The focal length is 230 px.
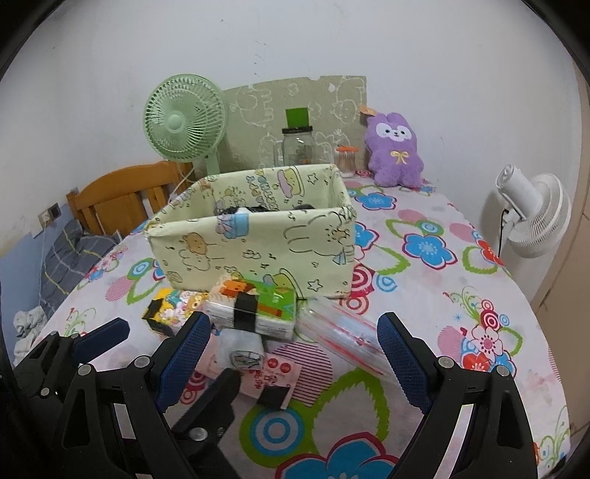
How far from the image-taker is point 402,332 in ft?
0.291

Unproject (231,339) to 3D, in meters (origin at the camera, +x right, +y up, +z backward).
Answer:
(-0.048, -0.068, -0.162)

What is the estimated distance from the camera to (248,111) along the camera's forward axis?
21.85 inches

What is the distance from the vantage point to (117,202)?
760 mm

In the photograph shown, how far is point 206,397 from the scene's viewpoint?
80 millimetres

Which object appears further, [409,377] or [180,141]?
[180,141]

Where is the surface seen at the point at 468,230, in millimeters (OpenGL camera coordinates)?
(296, 38, -298)

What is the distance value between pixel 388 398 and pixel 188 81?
0.586 metres

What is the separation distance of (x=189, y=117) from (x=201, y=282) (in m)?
0.374

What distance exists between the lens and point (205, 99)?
36.5 centimetres

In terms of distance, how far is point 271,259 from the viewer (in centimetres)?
19.2

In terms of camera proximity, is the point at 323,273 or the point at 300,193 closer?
the point at 323,273

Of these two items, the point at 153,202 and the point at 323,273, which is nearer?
the point at 323,273

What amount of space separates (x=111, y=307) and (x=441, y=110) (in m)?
0.856

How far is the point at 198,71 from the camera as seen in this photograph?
479 millimetres

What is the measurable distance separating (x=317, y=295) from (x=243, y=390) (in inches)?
4.33

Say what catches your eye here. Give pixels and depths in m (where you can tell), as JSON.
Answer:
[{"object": "purple plush bunny", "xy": [395, 151], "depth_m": 0.444}, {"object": "table", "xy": [461, 294], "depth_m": 0.196}, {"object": "green fan", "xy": [184, 121], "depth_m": 0.380}, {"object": "pale yellow fabric bin", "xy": [258, 243], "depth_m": 0.183}, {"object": "glass jar", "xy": [298, 145]}, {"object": "clear plastic bag", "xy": [342, 332]}]

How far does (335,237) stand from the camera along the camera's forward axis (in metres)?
0.175
